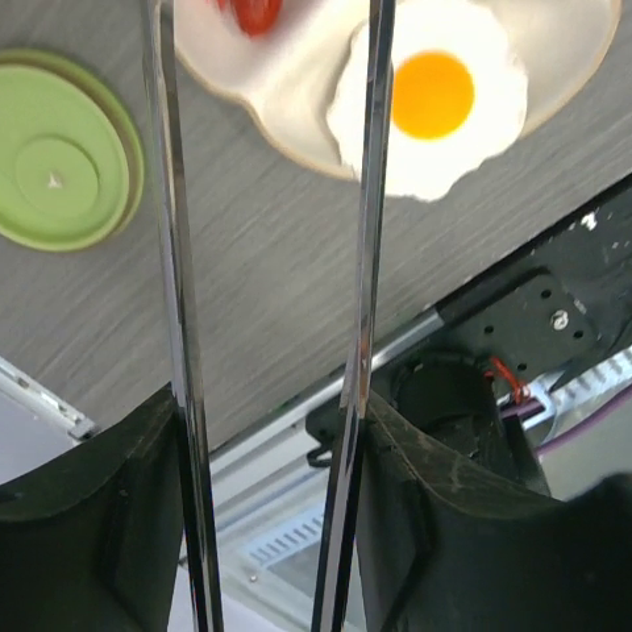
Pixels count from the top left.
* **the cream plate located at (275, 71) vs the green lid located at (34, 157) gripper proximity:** cream plate
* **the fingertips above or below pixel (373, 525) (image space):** above
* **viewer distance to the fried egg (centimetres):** 26.2
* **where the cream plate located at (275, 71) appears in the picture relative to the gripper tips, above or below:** above
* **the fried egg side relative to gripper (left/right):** right
